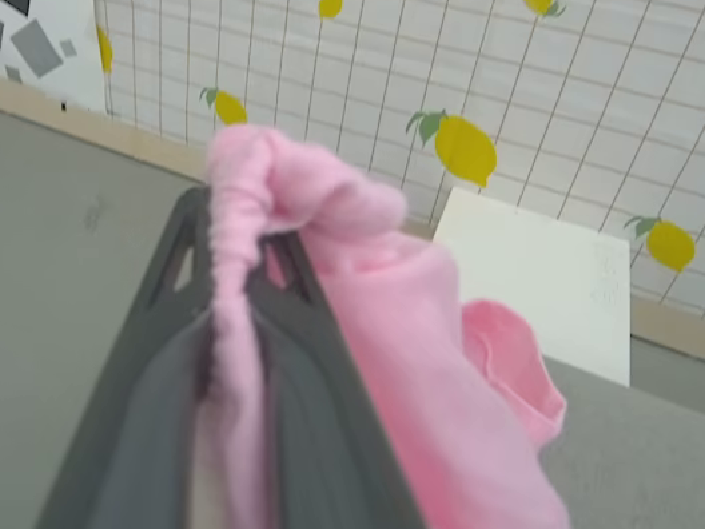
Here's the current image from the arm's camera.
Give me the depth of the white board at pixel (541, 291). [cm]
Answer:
Estimated at 79.4 centimeters.
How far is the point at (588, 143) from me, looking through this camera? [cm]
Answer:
Depth: 81.9 centimeters.
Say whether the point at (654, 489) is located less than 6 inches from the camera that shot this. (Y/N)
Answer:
N
